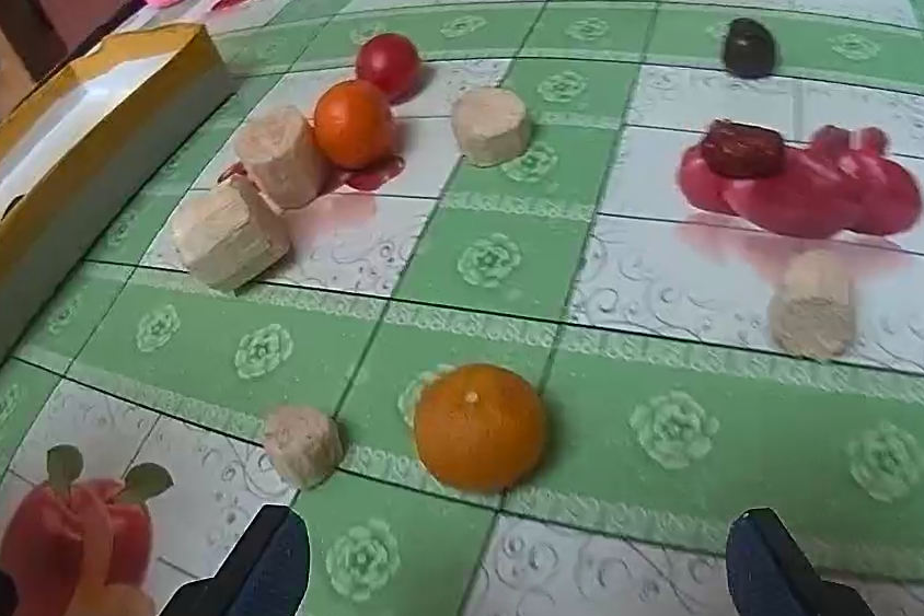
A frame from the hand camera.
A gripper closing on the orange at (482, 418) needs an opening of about 32 mm.
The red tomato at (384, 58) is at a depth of 270 mm.
